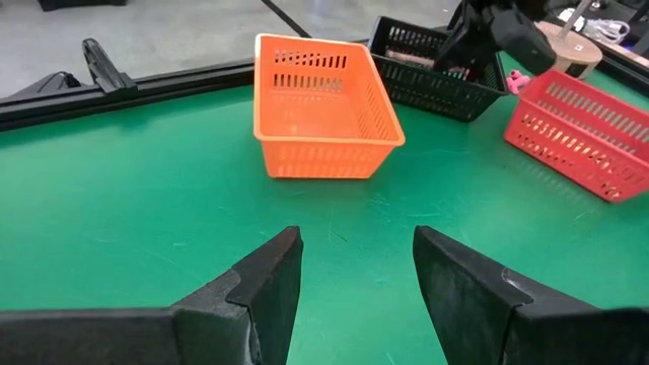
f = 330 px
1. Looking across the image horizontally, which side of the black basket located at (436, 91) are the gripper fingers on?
left
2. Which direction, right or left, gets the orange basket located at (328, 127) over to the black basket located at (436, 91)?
right
